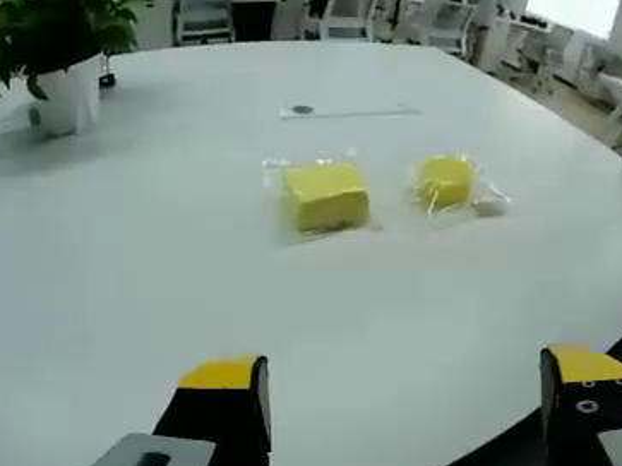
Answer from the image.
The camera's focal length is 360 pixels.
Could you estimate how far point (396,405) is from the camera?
0.259 meters
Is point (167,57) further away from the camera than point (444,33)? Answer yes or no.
No
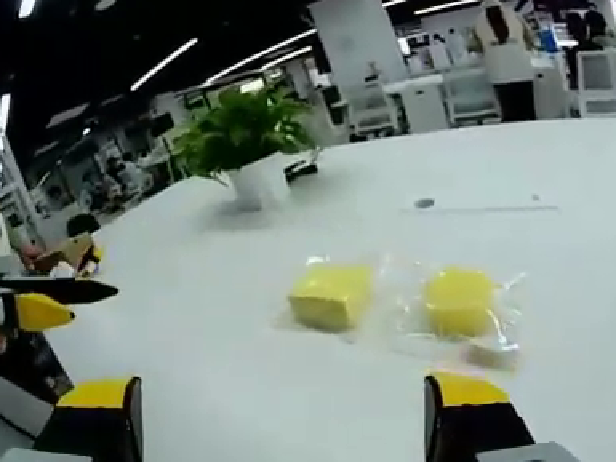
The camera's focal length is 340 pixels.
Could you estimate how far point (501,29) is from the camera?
1.956 meters
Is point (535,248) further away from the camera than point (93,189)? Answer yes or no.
No
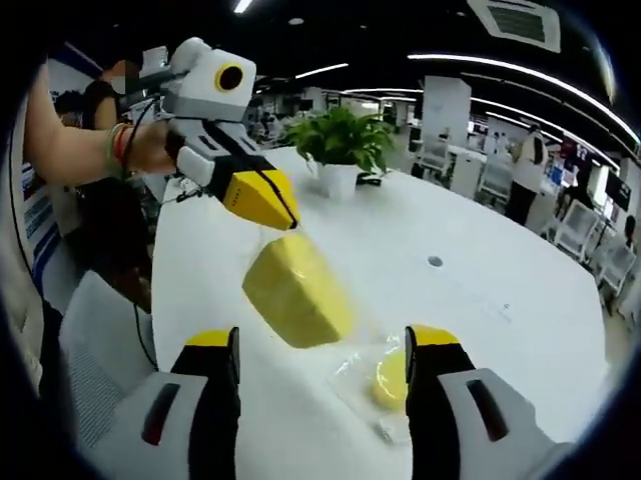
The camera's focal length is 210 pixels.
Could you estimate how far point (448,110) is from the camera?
3.794 meters
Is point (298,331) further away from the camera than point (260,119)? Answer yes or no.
No
